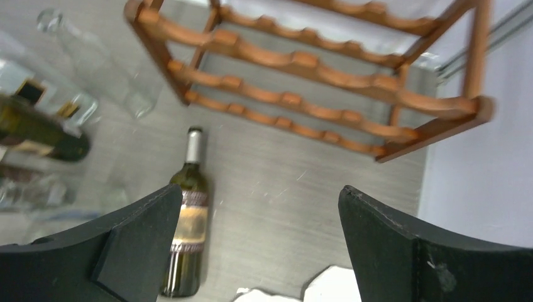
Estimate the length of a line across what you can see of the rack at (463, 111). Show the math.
Actual size ~ 44.6 cm
Edges: (167, 81), (482, 81)
Size in the image = 482 - 167 = 315 px
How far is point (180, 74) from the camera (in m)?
0.432
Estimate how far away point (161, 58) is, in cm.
39.4
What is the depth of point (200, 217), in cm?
46.4
